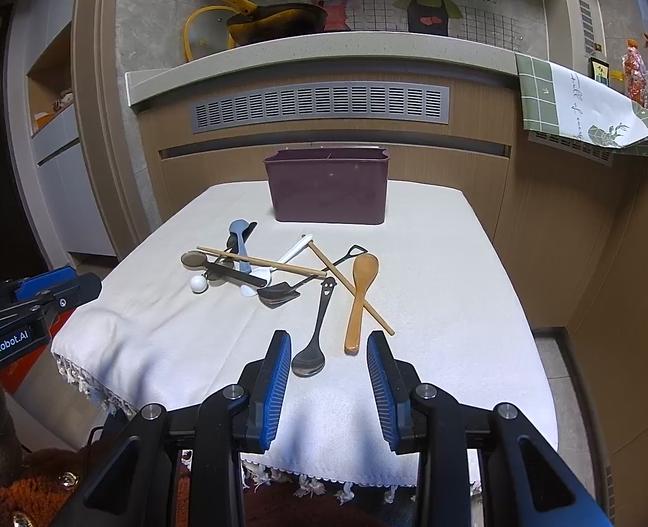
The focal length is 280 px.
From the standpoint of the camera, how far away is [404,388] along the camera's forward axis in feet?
0.257

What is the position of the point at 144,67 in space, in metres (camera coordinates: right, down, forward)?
(-0.532, -0.578, 0.540)

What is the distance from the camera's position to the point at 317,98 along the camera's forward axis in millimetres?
511

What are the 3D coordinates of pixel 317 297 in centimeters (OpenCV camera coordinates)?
(-0.7, 3.7, 30.2)

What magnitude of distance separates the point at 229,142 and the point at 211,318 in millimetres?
494

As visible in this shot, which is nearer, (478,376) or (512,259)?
(478,376)

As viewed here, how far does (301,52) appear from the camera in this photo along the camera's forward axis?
1.438 ft

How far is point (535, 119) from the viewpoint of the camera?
1.218 feet

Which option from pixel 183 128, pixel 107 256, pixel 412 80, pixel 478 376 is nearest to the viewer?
pixel 478 376

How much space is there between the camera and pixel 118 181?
57.8 cm

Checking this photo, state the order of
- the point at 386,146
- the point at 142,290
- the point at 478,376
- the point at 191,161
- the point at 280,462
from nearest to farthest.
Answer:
1. the point at 280,462
2. the point at 478,376
3. the point at 142,290
4. the point at 386,146
5. the point at 191,161

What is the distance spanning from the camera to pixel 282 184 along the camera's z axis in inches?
16.35

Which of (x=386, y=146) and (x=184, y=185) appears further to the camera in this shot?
(x=184, y=185)

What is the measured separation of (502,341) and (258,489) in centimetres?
25.9

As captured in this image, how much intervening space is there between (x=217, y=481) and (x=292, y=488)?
0.176m

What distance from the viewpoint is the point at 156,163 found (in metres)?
0.667

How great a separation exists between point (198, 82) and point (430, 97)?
529 mm

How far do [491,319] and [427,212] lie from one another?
25.1cm

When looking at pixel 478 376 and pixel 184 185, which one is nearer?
pixel 478 376

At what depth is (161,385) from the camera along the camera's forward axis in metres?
0.208

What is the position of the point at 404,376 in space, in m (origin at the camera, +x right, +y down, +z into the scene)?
(0.027, 0.038, 0.086)

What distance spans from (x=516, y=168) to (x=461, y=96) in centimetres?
20.0

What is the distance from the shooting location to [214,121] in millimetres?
575
